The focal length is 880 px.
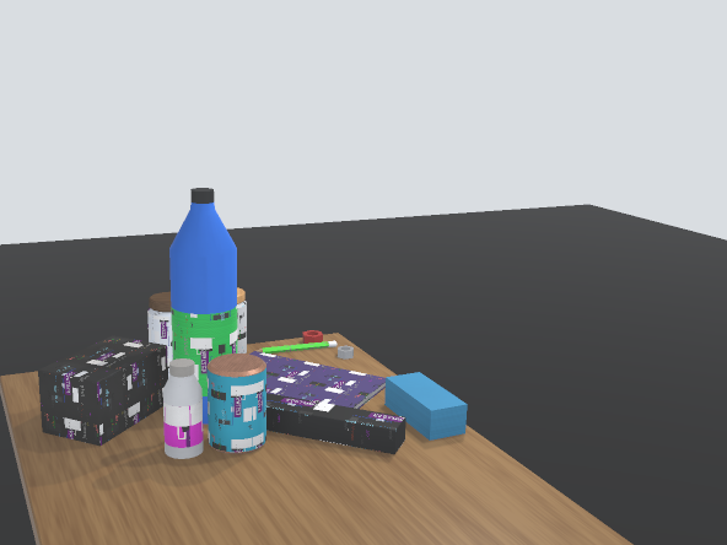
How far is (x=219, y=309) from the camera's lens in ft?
3.750

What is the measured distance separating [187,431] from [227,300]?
0.182 meters

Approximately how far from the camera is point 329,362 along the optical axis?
4.644ft

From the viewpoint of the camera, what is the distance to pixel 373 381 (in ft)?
4.328

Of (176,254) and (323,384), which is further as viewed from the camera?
(323,384)

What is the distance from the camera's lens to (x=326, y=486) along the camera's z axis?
1.021 metres

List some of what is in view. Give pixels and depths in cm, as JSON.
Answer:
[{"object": "box", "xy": [102, 389], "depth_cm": 109.1}, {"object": "pencil", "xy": [297, 347], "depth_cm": 146.0}, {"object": "bottle", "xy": [203, 289], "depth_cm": 112.8}, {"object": "block", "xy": [425, 405], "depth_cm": 115.4}]

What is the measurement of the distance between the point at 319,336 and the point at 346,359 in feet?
0.268

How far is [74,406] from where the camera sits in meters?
1.102

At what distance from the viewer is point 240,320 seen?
1398 millimetres

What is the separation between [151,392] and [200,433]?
5.66 inches

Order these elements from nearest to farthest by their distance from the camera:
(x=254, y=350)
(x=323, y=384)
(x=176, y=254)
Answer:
1. (x=176, y=254)
2. (x=323, y=384)
3. (x=254, y=350)

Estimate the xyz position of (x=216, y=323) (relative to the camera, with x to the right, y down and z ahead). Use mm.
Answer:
(-193, 67, 1146)

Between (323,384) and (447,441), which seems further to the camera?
(323,384)

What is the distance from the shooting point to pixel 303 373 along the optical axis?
1339 millimetres

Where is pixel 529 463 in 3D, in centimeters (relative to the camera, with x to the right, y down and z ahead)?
(52.2, 60.0, 275.7)

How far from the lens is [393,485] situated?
1.029 meters

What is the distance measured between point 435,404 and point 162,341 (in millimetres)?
409
